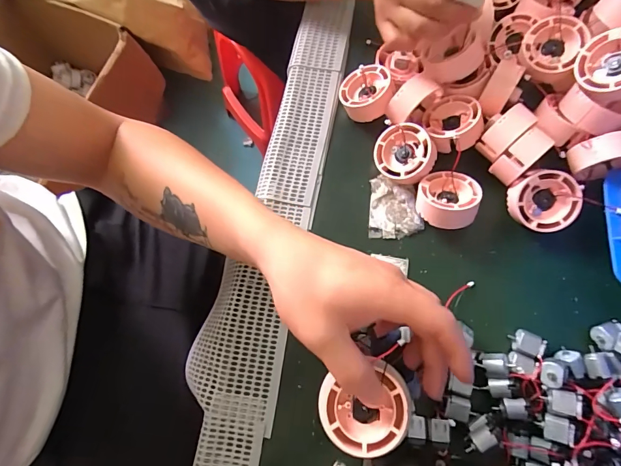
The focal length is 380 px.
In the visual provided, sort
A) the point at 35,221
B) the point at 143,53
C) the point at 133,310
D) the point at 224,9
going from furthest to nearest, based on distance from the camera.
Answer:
the point at 143,53 → the point at 224,9 → the point at 133,310 → the point at 35,221

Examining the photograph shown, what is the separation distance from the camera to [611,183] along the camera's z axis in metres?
0.336

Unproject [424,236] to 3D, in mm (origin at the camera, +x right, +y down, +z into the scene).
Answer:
(111, 3, 368)

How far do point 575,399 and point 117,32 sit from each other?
112.0 cm

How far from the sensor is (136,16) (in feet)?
3.270

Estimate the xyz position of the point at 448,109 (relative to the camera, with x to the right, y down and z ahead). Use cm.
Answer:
(13.9, -12.5, 37.7)

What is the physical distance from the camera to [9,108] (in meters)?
0.268

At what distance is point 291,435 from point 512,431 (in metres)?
0.178

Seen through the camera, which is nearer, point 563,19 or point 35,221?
point 563,19

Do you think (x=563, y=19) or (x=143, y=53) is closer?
(x=563, y=19)

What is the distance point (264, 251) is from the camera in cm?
25.4

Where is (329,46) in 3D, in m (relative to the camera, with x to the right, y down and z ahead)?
(0.022, -0.207, 0.416)

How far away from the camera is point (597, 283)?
1.096ft

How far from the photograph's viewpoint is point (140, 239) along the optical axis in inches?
19.44

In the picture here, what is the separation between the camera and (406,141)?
36.4cm

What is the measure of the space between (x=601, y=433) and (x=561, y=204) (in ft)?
0.600

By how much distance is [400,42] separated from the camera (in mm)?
344

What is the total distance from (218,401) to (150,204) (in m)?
0.181

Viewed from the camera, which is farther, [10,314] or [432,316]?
[10,314]

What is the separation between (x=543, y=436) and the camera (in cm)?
29.6

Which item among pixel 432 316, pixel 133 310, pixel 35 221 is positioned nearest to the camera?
pixel 432 316

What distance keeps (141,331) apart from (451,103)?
1.388 ft

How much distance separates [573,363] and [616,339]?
1.50 inches
